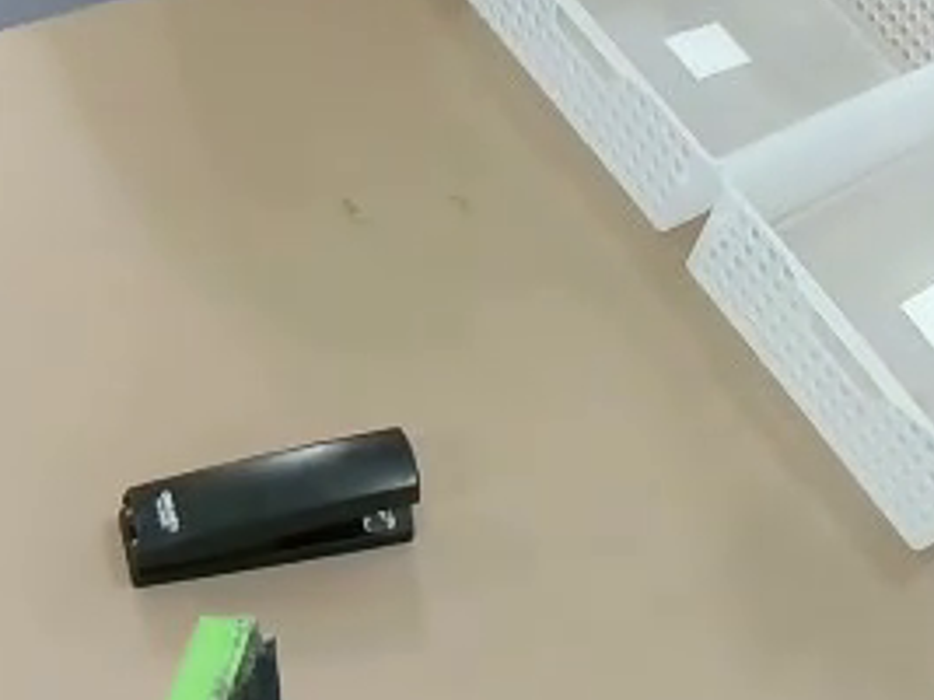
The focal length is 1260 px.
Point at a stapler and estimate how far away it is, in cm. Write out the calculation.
Location: (267, 509)
Edge pixels: (120, 534), (417, 482)
Apparent size = sqrt((417 - 120)^2 + (534 - 482)^2) = 302 px
Physical size: about 11.5 cm
Distance from the camera = focal length * physical size / apparent size = 1260 * 11.5 / 302 = 48.0 cm
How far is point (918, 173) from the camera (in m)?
0.78
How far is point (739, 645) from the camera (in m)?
0.55
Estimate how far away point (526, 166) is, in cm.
66.7
